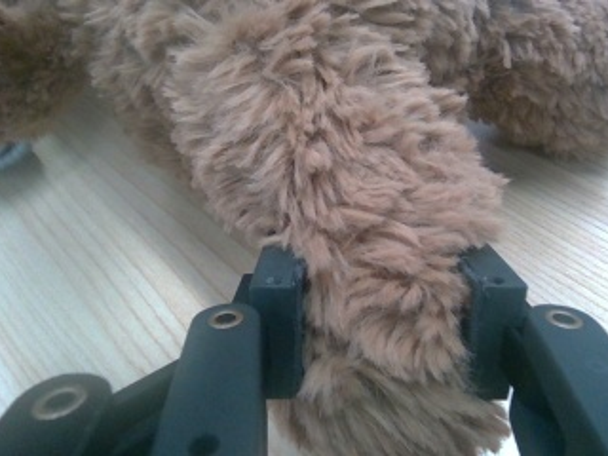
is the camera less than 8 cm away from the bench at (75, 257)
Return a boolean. false
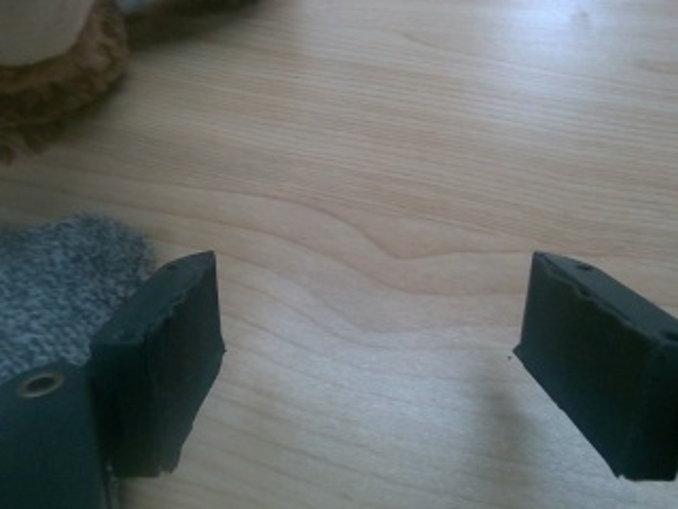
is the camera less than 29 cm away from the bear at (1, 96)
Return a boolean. true
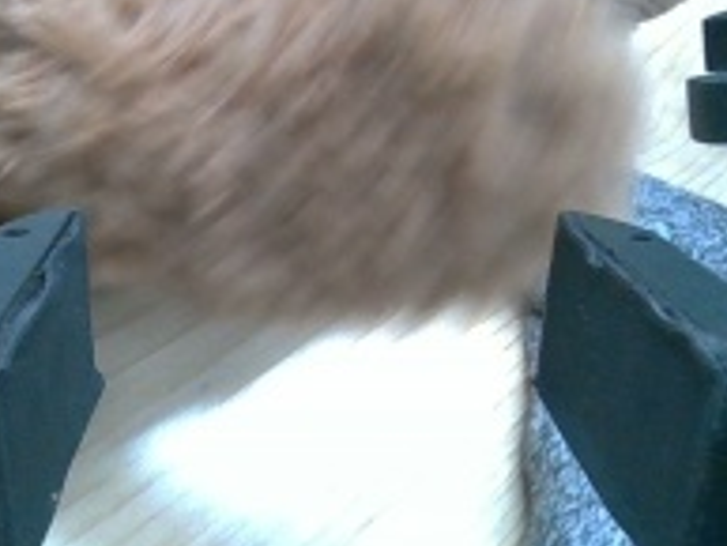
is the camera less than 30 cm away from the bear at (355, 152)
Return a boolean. true
